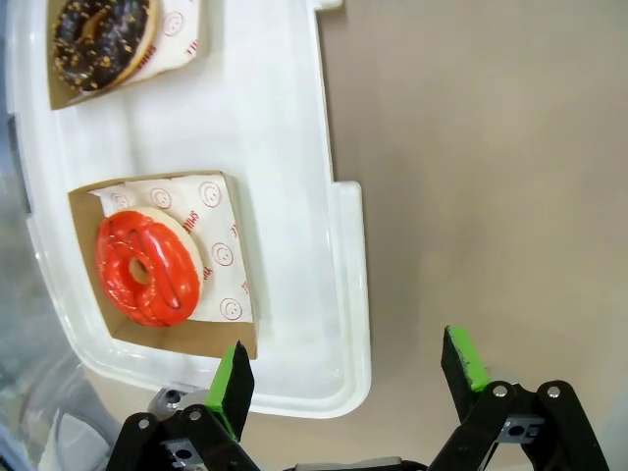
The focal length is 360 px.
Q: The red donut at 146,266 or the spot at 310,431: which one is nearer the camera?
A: the red donut at 146,266
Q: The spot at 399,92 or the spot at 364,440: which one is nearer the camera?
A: the spot at 399,92
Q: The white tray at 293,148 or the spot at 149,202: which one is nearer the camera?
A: the white tray at 293,148
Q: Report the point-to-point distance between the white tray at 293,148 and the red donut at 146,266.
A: 4.9 inches
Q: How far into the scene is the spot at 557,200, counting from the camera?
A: 7.5 inches
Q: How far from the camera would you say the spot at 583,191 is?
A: 7.2 inches
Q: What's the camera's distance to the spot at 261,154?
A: 8.1 inches
